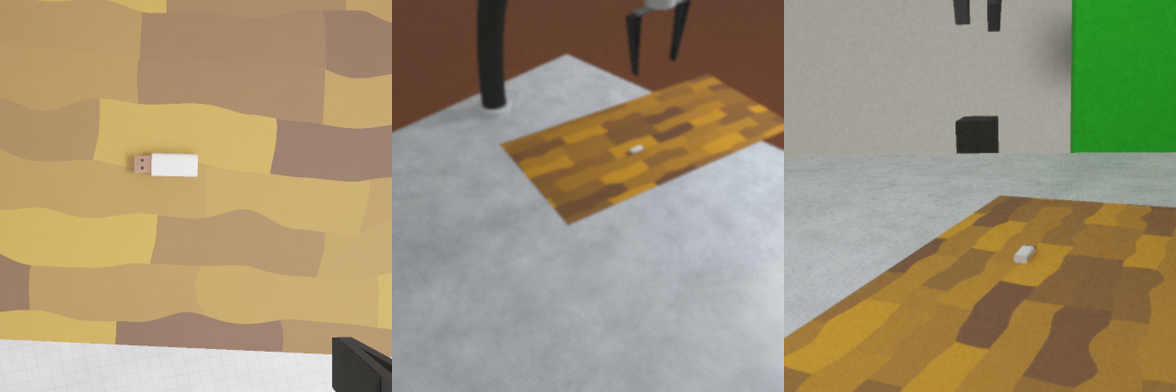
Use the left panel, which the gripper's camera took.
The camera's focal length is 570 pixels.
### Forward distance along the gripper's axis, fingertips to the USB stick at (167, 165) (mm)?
239mm.

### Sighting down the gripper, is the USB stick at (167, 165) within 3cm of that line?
No.

